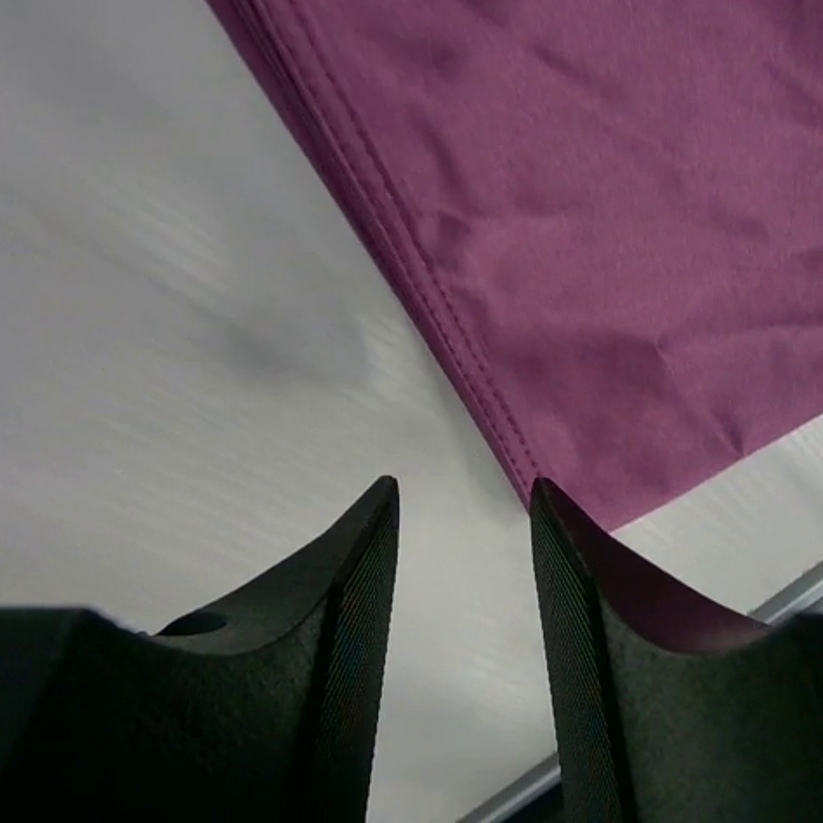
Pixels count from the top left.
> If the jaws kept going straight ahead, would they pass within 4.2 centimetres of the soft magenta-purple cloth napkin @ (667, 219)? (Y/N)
N
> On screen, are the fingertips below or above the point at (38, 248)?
below
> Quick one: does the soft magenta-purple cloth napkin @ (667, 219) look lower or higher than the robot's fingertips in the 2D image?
higher
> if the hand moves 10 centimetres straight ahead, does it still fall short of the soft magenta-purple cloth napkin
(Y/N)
N
